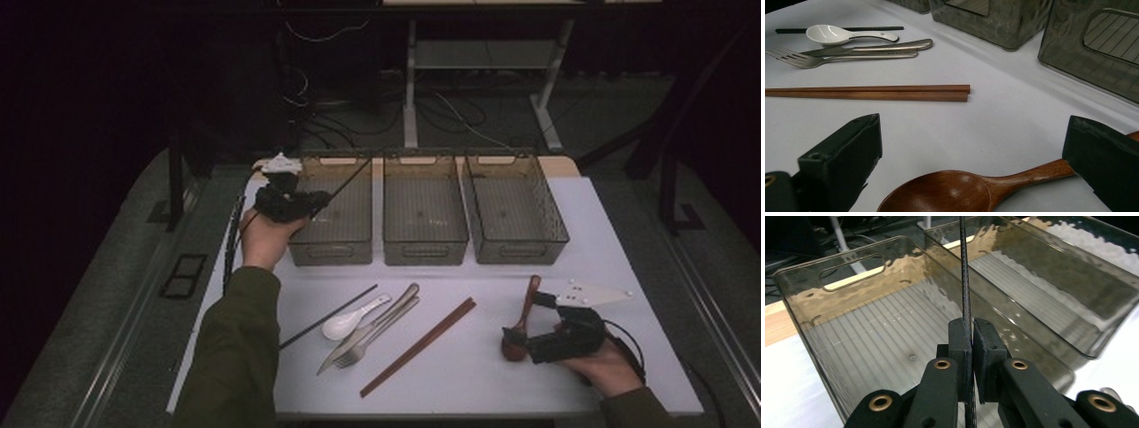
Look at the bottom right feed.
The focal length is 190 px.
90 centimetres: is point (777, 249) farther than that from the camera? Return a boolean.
true
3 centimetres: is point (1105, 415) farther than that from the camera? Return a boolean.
true
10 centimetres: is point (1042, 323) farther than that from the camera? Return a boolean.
true
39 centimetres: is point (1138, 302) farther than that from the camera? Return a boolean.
false
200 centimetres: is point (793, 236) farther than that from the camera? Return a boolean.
false
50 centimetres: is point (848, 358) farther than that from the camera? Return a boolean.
false
